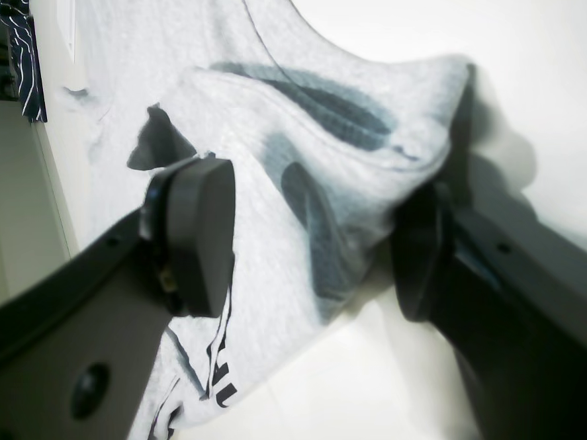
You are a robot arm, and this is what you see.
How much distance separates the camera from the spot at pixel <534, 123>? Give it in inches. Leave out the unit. 3.7
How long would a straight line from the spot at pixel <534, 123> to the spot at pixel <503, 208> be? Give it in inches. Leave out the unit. 1.0
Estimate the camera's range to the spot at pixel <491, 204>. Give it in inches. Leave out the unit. 4.1
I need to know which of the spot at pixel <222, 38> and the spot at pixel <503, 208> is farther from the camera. spot at pixel <222, 38>
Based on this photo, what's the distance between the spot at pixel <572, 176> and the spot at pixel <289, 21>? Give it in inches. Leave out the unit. 4.7
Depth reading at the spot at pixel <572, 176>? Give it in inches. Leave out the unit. 3.5
